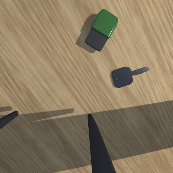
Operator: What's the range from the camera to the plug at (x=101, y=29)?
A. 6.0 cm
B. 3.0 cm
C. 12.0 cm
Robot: C
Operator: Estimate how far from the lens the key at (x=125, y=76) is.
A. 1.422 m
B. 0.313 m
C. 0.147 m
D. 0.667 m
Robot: C
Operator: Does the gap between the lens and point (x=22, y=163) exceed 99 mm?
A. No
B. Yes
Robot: B
